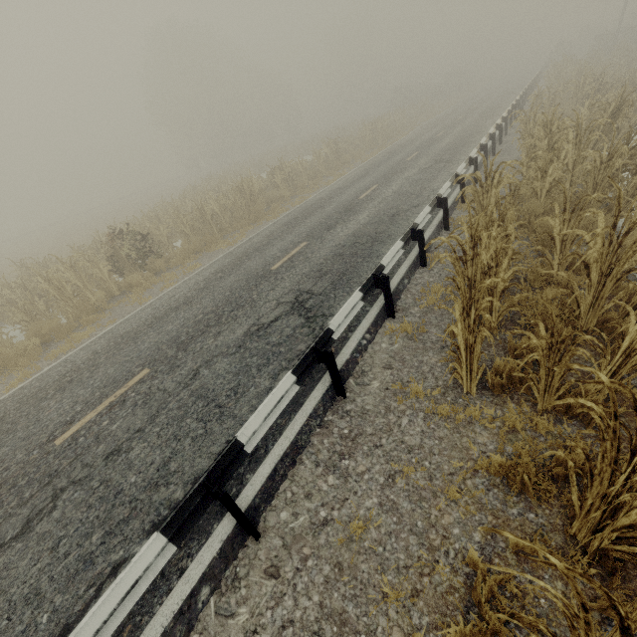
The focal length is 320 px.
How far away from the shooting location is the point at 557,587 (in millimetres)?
2479

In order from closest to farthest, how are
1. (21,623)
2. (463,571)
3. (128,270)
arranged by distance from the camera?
1. (463,571)
2. (21,623)
3. (128,270)

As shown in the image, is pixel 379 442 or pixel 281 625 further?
pixel 379 442

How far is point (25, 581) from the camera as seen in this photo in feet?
11.2

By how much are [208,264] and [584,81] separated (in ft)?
59.2

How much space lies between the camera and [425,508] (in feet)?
10.4

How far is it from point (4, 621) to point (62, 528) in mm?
832

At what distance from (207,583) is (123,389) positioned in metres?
3.99

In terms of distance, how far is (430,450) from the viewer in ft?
12.0

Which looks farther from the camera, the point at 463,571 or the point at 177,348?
the point at 177,348

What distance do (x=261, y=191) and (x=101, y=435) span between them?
50.2 feet

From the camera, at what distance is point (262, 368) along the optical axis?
5383 mm

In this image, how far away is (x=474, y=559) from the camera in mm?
2633

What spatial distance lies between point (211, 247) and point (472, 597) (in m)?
13.3

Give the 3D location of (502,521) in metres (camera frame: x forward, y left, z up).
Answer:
(2.92, -1.69, -1.86)

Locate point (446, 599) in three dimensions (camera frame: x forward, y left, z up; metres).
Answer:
(2.59, -1.04, -2.29)

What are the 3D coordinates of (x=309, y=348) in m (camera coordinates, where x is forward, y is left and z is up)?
(4.21, 0.12, -0.40)

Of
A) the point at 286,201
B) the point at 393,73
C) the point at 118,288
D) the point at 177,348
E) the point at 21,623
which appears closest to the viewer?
the point at 21,623

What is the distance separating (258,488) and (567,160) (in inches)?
353

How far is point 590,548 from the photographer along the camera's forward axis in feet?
8.05

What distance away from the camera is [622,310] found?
14.4ft

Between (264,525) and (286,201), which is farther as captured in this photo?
(286,201)
